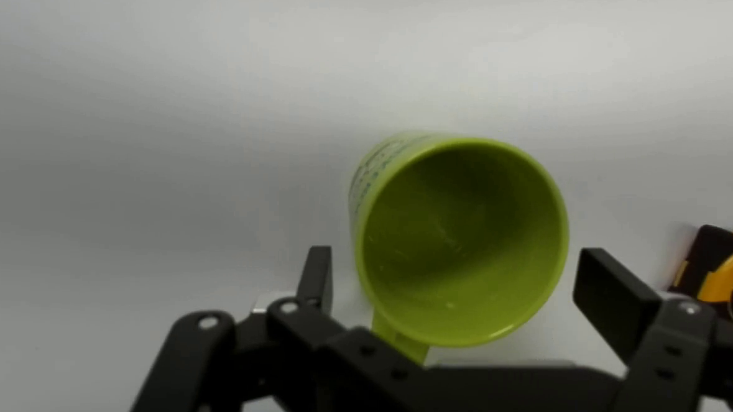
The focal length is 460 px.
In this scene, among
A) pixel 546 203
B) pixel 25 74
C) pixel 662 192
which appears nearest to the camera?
pixel 546 203

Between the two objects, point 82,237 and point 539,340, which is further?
point 539,340

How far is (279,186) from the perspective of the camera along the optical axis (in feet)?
0.848

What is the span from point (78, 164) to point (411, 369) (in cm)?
23.3

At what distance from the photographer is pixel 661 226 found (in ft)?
0.949

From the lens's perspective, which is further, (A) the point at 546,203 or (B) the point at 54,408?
(B) the point at 54,408

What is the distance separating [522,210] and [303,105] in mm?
127

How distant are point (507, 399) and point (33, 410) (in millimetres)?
304

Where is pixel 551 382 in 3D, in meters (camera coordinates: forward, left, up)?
(0.091, -0.037, -0.035)

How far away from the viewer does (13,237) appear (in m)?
0.250

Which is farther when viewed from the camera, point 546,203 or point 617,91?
point 617,91

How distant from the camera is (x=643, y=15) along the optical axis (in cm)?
25.8

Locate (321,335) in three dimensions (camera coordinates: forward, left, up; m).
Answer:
(0.100, 0.010, -0.029)

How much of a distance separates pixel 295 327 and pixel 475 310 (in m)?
0.118

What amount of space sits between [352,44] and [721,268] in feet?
0.867

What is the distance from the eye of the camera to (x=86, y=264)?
25.7 centimetres

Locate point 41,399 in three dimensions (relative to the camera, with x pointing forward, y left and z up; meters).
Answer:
(0.272, 0.193, -0.115)

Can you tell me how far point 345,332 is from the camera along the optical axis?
9.8 cm

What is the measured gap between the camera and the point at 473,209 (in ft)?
0.870

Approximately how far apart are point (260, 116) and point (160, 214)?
7.8 cm

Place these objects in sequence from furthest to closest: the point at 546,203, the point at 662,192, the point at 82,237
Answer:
the point at 662,192 > the point at 82,237 > the point at 546,203

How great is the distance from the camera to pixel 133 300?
0.867 feet

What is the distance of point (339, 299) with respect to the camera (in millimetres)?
277
